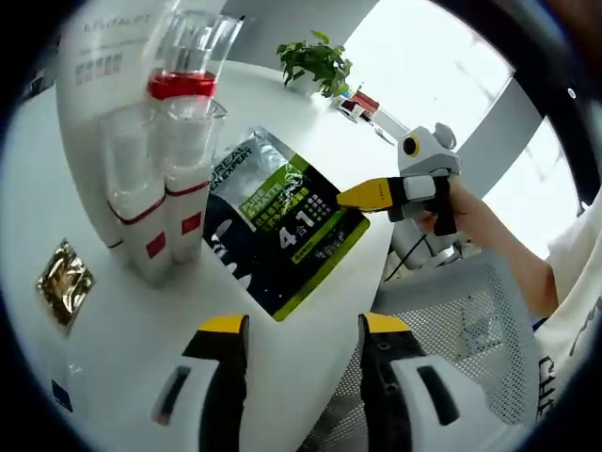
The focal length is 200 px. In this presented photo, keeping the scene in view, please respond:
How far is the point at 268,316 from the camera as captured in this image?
14.9 cm

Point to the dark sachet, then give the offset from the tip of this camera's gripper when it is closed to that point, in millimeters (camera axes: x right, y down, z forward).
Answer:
(282, 226), offset (-16, -50, 36)

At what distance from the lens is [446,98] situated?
146.2 centimetres

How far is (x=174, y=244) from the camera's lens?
10.7 centimetres

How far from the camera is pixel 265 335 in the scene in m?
0.137

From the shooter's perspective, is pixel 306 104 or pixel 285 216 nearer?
pixel 285 216

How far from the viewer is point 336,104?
100.5 centimetres

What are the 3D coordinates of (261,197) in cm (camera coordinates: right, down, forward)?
(-3.6, -2.4, 16.4)

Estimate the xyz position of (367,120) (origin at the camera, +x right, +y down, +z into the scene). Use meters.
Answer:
(0.474, -0.800, 1.306)

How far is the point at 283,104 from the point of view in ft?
1.804

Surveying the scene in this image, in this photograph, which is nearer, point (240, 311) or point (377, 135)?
point (240, 311)

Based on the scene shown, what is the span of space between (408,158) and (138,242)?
276mm

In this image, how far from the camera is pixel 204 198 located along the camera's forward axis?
0.108 m

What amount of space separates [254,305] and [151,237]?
3.85 inches

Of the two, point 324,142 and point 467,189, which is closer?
point 467,189

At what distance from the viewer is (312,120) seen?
566mm

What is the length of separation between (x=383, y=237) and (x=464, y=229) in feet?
0.462

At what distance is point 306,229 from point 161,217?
0.109 meters
